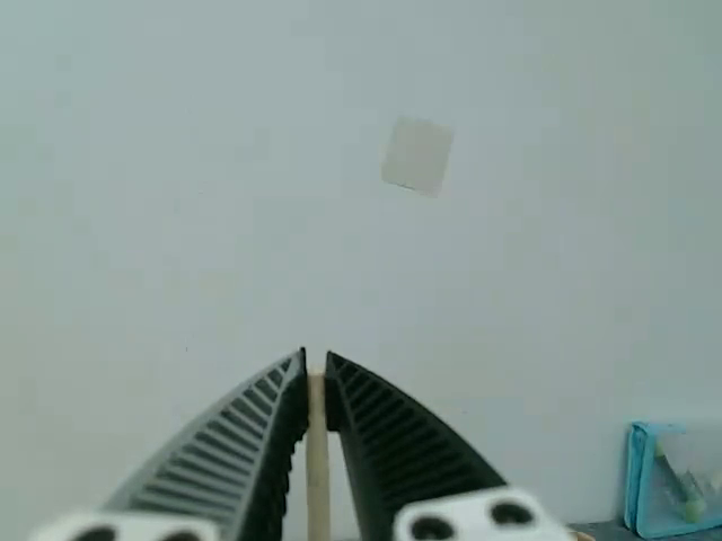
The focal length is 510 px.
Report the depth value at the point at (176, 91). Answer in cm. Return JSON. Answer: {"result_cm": 34.9}
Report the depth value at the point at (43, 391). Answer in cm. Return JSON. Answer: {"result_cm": 36.9}
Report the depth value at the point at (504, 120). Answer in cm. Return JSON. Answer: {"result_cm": 42.1}
